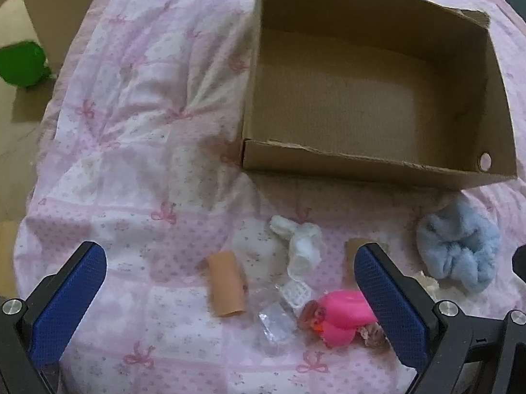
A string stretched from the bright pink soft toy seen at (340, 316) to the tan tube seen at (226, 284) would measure 0.09 meters.
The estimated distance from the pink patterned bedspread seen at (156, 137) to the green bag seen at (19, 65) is 0.99 meters.
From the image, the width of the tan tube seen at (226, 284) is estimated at 0.03 meters.
